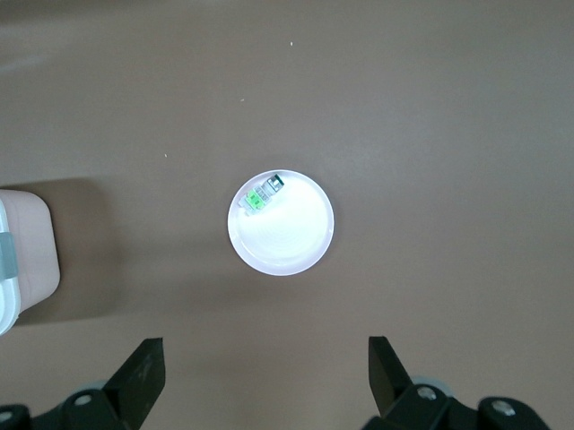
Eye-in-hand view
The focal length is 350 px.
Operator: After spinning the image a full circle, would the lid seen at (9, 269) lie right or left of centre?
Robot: left
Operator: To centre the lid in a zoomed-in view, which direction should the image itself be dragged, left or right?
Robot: right
